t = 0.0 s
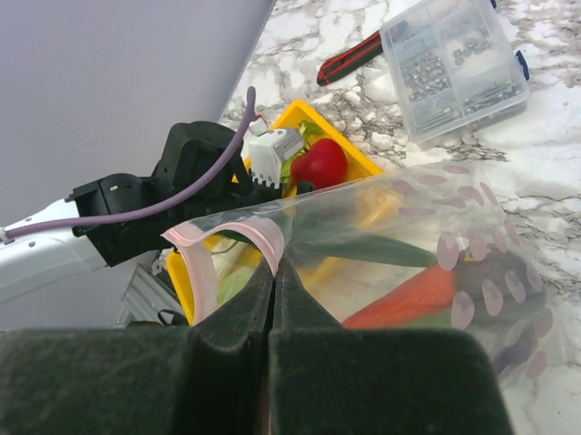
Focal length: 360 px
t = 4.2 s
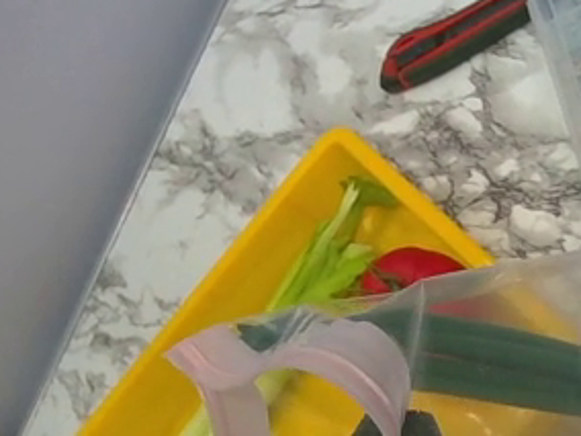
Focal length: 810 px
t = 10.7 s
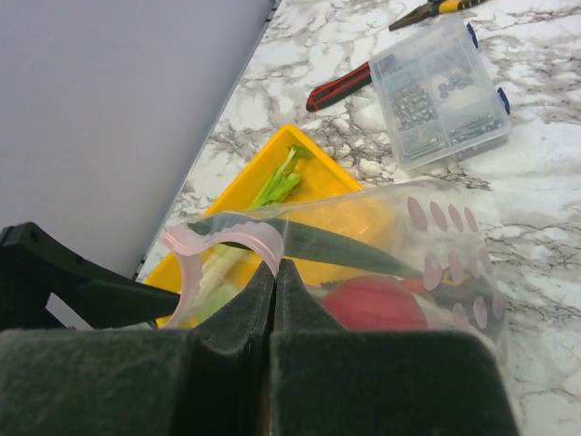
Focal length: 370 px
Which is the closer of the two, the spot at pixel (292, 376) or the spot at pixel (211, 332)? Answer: spot at pixel (292, 376)
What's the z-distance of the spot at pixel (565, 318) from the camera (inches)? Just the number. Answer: 14.0
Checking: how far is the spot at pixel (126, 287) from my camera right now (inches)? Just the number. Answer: 10.1
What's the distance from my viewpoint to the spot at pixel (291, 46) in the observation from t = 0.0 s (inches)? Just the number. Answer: 27.0
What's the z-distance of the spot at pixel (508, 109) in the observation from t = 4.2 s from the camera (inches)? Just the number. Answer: 21.3
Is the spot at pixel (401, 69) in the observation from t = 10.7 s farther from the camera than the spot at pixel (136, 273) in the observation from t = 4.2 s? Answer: No
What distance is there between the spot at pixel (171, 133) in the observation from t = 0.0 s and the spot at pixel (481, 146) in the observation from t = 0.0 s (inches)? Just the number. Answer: 14.1
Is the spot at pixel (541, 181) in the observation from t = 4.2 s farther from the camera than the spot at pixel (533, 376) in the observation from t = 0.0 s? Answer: Yes
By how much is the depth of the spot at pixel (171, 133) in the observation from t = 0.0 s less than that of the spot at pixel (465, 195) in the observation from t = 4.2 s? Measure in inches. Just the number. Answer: 7.4
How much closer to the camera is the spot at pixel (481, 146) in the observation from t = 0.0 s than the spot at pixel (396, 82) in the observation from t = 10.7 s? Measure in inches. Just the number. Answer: 4.4
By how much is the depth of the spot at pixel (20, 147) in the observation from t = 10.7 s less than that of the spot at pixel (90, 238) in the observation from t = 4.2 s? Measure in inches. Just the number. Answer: 8.3
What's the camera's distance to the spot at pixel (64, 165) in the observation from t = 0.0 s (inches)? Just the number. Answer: 24.6
